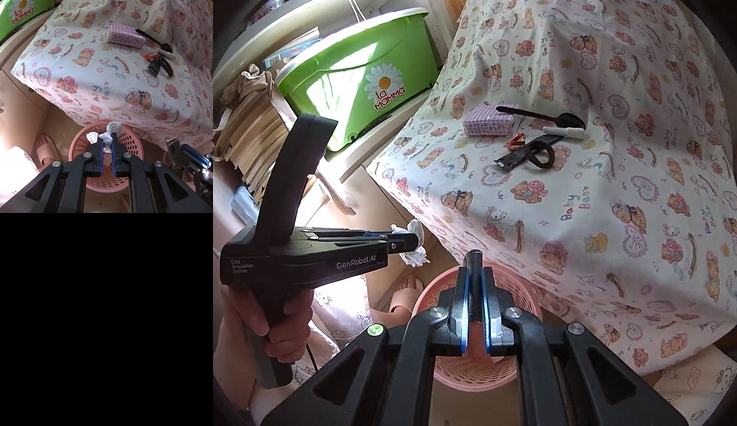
Operator: what depth is the black spoon located at [540, 116] at
Robot: 8.7 inches
Operator: Need the camera-distance difference: the red wrapper located at [516, 141] minus the point at [441, 344].
Robot: 5.8 inches
Operator: Determine the distance from the lilac checked packet located at [488, 122] to the white tube located at [563, 131].
Robot: 3.8 inches
Operator: how far away is the green bin located at [360, 82] from the camera in this shot
Robot: 13.0 inches
Operator: Tell me: the point at [336, 109] or the dark cylindrical stick located at [475, 262], which is nearer the camera?
Robot: the dark cylindrical stick located at [475, 262]
Operator: Give me the range from the camera to the lilac checked packet located at [488, 122].
Robot: 9.5 inches
Operator: Of the point at [552, 218] and the white tube located at [563, 131], which has the smaller depth?
Robot: the point at [552, 218]
Operator: Estimate the distance from the camera to the point at [569, 187].
Robot: 6.8 inches
